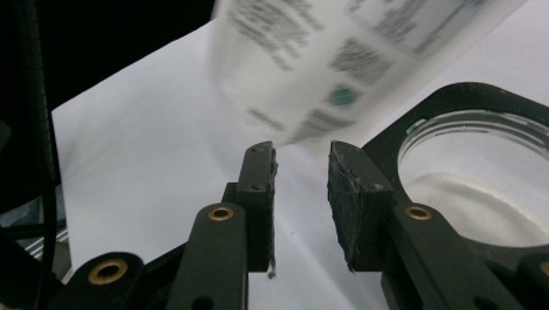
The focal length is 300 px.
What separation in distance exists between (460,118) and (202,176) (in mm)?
183

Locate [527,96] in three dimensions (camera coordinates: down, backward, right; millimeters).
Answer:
(-40, -200, 174)

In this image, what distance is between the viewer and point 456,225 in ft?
0.54

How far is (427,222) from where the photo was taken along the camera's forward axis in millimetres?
67

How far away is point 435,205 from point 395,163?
0.10 m

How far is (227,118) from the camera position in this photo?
277mm

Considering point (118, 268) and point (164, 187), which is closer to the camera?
point (118, 268)

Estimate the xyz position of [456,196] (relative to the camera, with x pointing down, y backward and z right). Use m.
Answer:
(0.025, -0.174, 0.107)

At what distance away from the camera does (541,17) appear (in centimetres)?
24.4

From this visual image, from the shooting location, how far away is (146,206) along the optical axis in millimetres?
237

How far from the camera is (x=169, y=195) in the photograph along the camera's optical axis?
0.781 feet

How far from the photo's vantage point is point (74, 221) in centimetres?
24.9

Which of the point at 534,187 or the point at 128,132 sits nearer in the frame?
the point at 534,187

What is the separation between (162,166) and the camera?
0.26 metres

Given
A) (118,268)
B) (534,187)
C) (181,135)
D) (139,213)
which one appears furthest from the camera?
(181,135)

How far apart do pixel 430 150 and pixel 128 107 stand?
307 millimetres

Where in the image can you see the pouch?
(345, 48)

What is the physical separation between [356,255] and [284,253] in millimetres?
110
